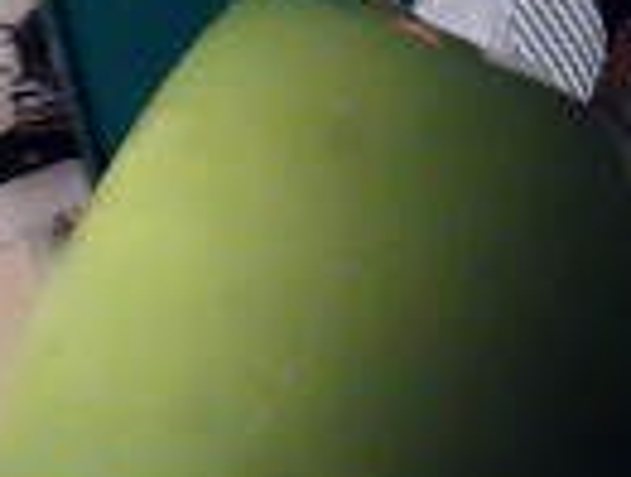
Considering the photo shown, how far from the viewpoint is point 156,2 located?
21.13 inches

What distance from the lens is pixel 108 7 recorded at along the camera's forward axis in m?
0.628

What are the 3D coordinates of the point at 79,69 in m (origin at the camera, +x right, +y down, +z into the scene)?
(-0.619, -0.478, 0.824)

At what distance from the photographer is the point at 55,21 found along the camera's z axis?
752mm

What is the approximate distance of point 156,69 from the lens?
61.9 centimetres

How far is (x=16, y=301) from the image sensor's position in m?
2.160

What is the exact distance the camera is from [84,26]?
729 mm

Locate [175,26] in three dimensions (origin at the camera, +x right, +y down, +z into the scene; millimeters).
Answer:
(-206, -358, 539)

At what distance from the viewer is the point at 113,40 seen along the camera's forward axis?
672 millimetres

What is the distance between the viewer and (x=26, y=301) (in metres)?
2.216

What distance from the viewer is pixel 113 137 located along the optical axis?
85.0 cm
